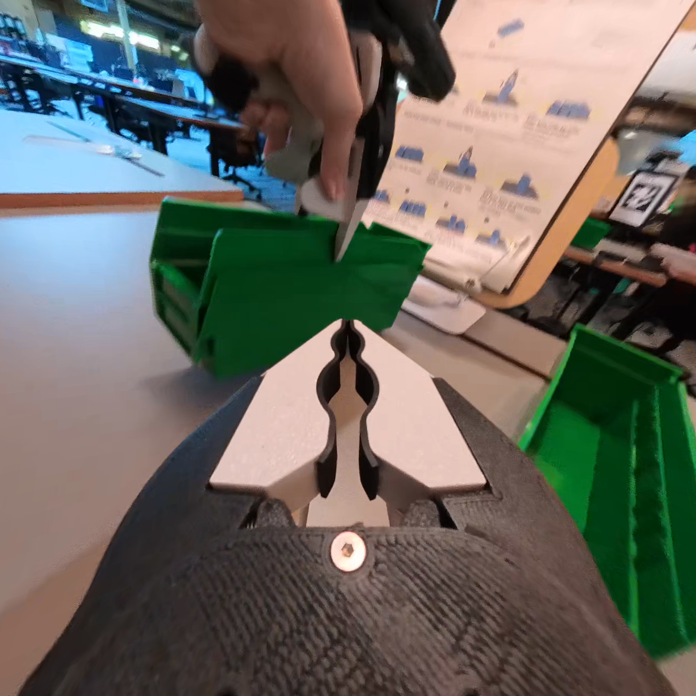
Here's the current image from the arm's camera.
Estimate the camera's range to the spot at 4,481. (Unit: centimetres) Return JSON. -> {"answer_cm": 20.0}
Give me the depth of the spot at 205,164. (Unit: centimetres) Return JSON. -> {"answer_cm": 394.1}
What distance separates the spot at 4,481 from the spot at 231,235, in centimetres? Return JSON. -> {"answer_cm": 22.9}
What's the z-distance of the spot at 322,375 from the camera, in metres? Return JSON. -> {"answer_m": 0.097}
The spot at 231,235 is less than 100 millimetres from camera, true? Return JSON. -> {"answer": false}
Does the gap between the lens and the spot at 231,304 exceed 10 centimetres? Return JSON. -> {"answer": true}
